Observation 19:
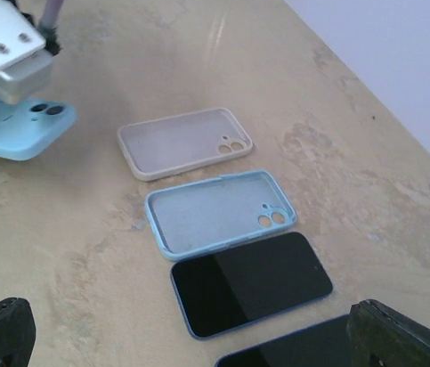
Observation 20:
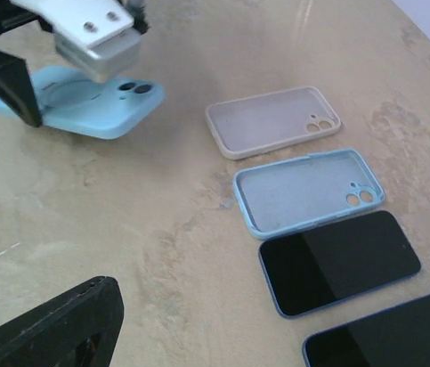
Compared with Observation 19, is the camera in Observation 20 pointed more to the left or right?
left

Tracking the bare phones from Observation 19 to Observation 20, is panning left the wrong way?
yes

